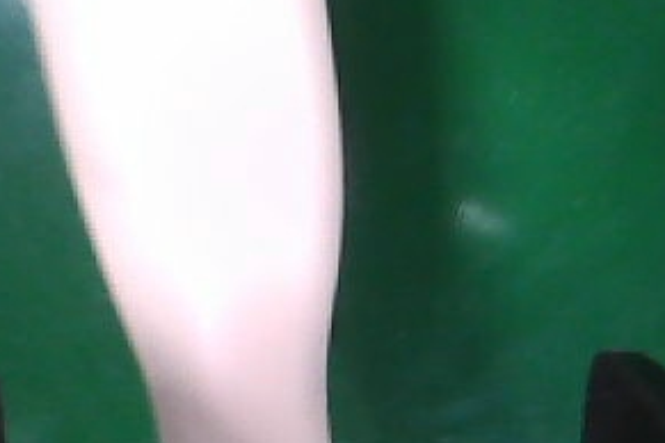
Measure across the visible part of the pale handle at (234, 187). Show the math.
Actual size ~ 3.7 cm
Opposite edges: (85, 213), (339, 169)
Size in pixels = sqrt((339 - 85)**2 + (213 - 169)**2) = 258 px
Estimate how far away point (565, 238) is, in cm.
21.4
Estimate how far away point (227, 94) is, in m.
0.15
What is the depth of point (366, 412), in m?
0.22
